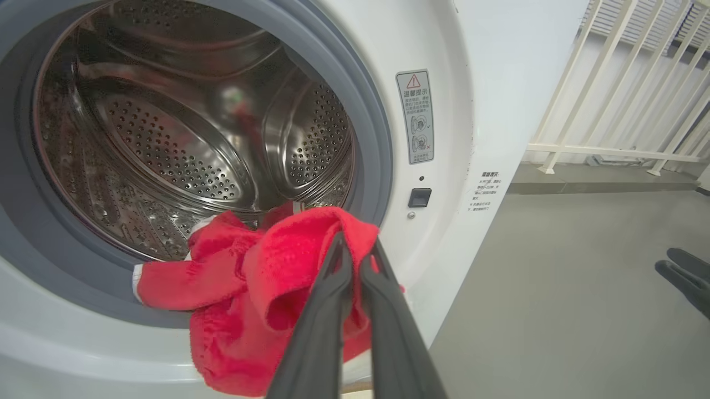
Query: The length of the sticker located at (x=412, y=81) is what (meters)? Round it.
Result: My estimate is 0.08 meters.
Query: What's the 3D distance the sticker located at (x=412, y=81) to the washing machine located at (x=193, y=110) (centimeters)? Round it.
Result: ~46 centimeters
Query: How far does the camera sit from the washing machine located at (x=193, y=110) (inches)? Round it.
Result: 20 inches or so.
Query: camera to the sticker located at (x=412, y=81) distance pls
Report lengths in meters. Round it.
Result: Its depth is about 0.21 meters.
